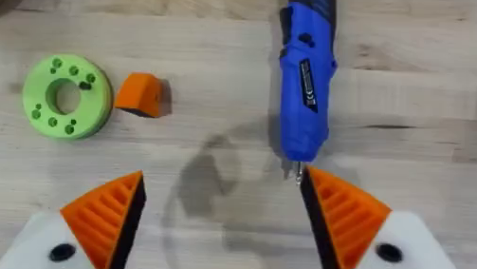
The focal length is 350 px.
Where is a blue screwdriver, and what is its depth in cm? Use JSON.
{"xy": [307, 60], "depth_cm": 32.6}
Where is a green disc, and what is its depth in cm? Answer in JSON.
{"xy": [61, 69], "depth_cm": 35.7}
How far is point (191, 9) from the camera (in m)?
0.369
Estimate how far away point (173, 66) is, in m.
0.372
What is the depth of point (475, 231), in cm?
36.5
